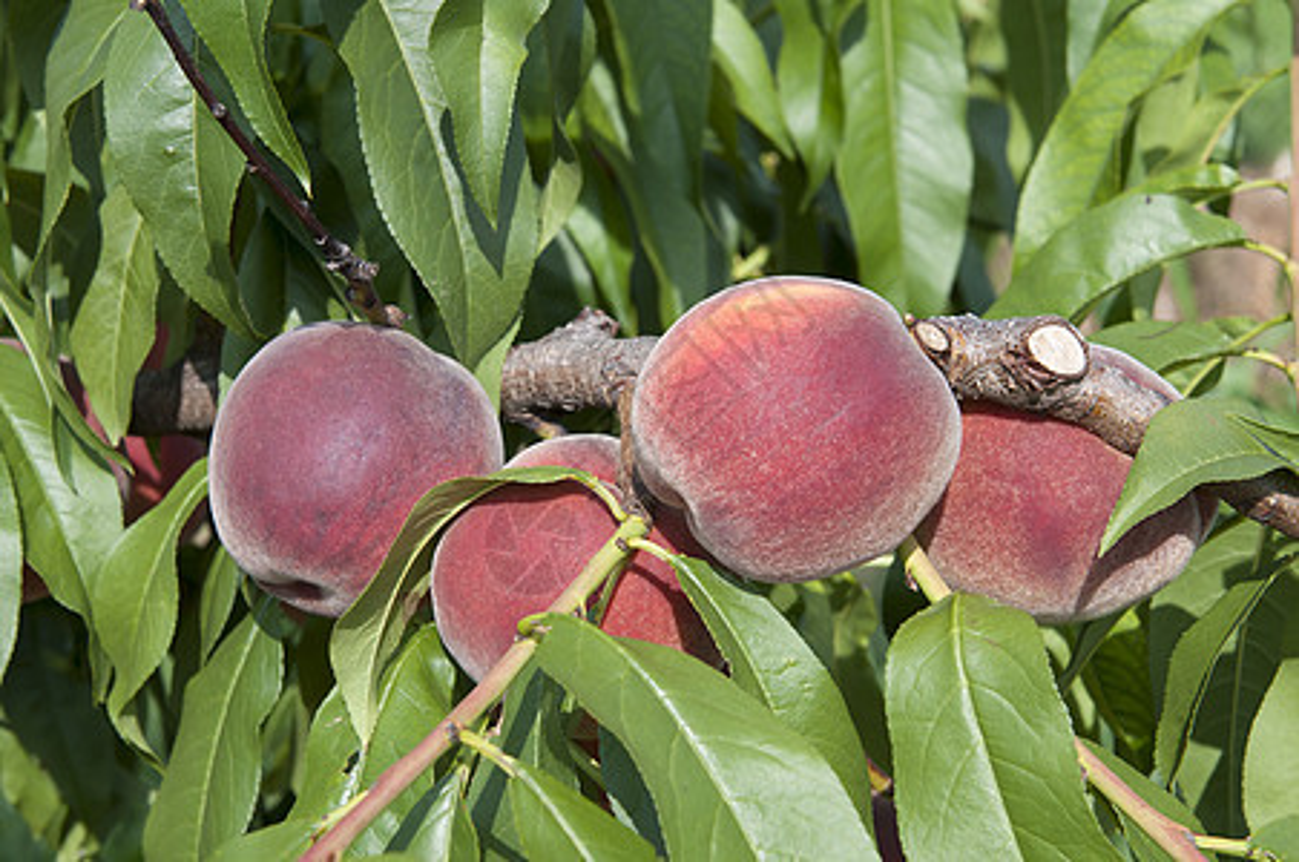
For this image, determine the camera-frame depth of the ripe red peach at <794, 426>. It's about 18.1 in away.
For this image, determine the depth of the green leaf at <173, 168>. It's about 20.7 in away.
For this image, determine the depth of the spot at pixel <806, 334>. It's about 18.4 in away.
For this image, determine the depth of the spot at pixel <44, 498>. It's about 22.8 in away.
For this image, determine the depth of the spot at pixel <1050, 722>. It's about 17.2 in away.
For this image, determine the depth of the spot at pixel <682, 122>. It's about 25.2 in away.
